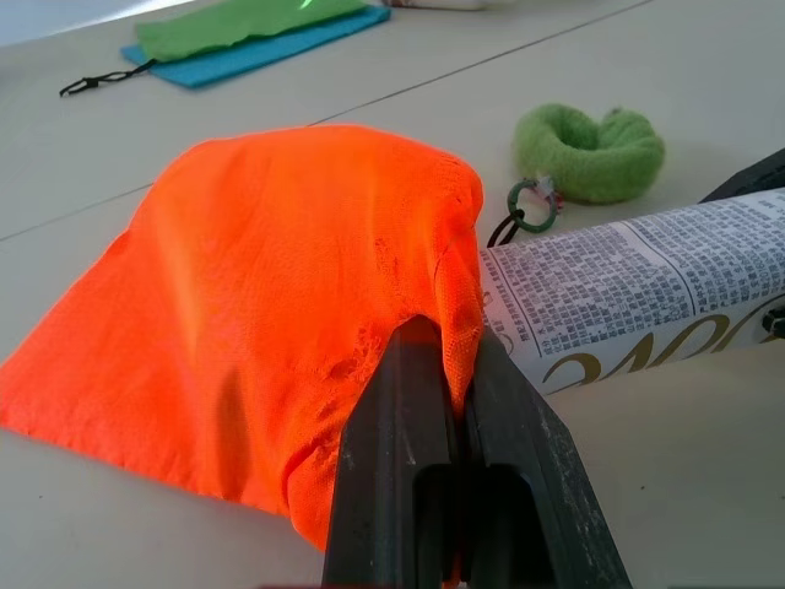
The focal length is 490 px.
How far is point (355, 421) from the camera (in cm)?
6.8
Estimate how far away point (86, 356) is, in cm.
16.1
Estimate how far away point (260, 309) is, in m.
0.118
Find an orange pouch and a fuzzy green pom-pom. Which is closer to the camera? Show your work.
Orange pouch: pixel (205, 362), depth ≈ 13.0 cm
Fuzzy green pom-pom: pixel (604, 162), depth ≈ 20.0 cm
Comparison: 13.0 < 20.0
Closer: orange pouch
